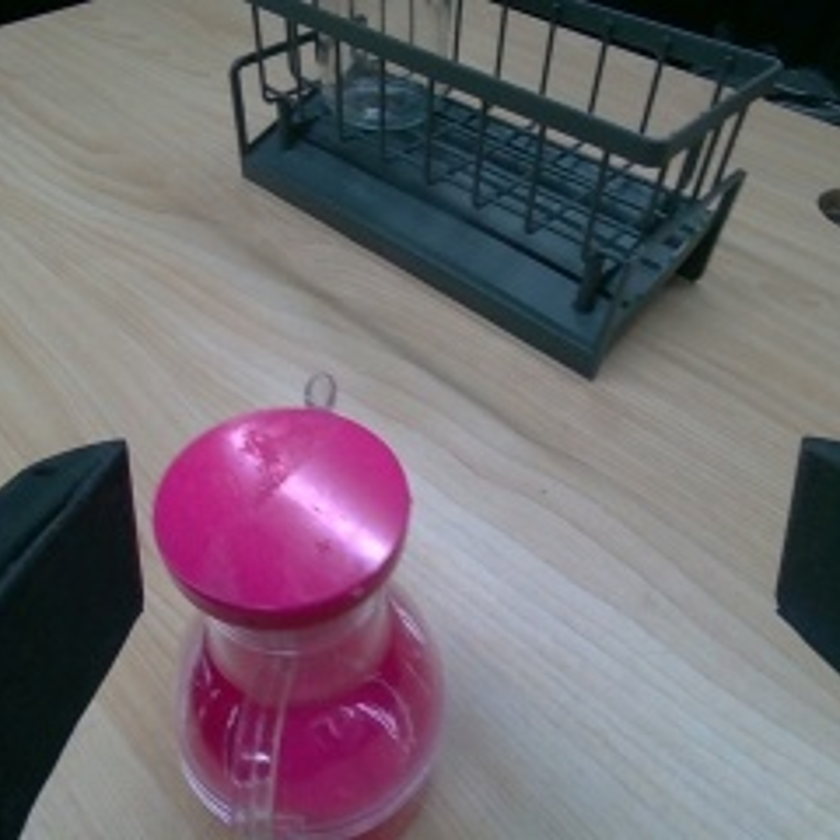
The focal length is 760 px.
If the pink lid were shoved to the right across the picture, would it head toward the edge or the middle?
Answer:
The middle.
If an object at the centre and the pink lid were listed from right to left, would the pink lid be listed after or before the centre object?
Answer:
After.
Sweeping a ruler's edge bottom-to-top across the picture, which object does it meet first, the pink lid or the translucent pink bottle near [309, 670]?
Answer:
The translucent pink bottle.
